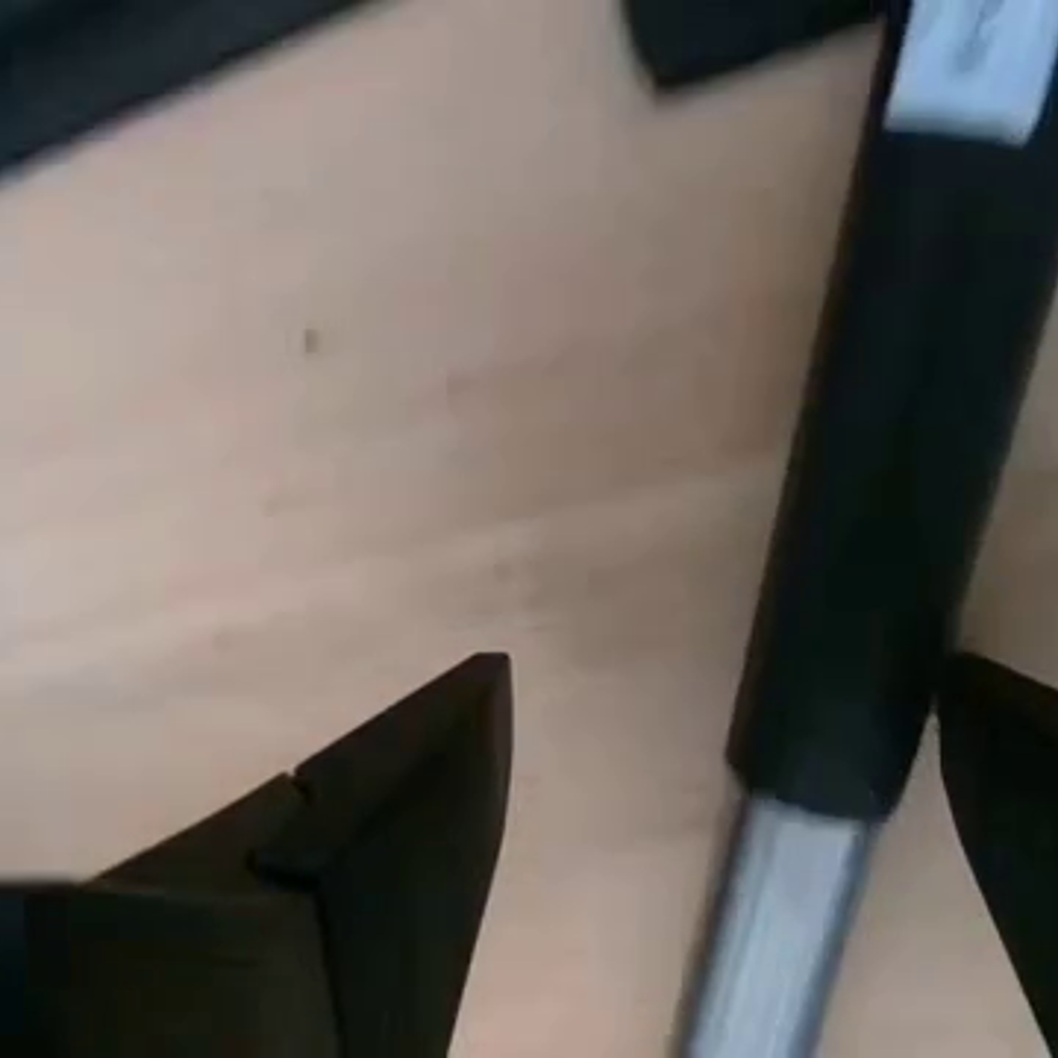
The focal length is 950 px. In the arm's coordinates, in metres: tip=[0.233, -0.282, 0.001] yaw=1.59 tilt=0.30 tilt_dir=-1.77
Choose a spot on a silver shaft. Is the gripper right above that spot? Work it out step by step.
Silver shaft: at (800, 853)
Spot straight below the gripper: (730, 703)
Error right in the image: about 0.010 m
Error up in the image: about -0.014 m
Image right, in the arm's axes = (cos(yaw), sin(yaw)) = (cos(1.59), sin(1.59)) = (-0.019, 1.000)
Image up, in the arm's axes = (-sin(yaw), cos(yaw)) = (-1.000, -0.019)
Move = error right * image right + error up * image up = 0.010 * (-0.019, 1.000) + (-0.014) * (-1.000, -0.019) = (0.014, 0.010) m
New position = tip + move = (0.233, -0.282) + (0.014, 0.010) = (0.247, -0.272) m
Length of the move = sqrt(0.014^2 + 0.010^2) = 0.017 m
Lined up (within 0.02 m)? 0.017 < 0.02, so yes
